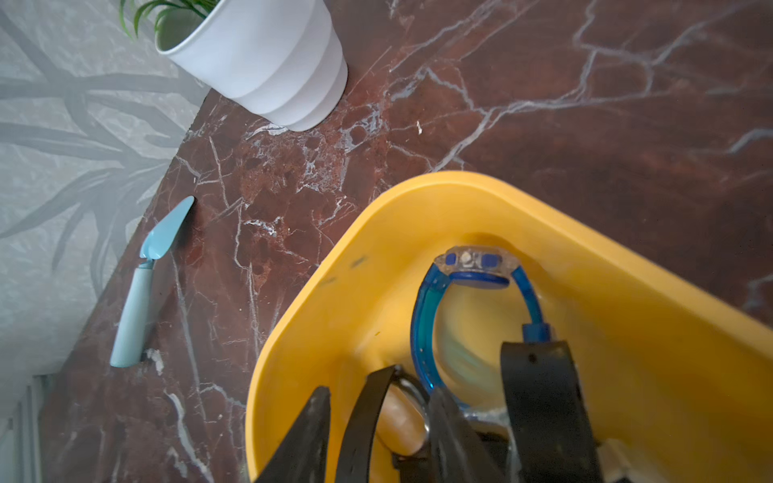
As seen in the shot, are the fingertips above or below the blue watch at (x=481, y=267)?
In the shot, the fingertips are below the blue watch at (x=481, y=267).
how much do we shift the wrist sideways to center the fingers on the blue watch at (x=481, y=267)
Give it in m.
0.048 m right, approximately.
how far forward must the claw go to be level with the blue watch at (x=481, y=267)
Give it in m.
0.047 m in the pointing direction.
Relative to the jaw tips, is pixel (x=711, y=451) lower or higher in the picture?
Pixel (x=711, y=451) is lower in the picture.
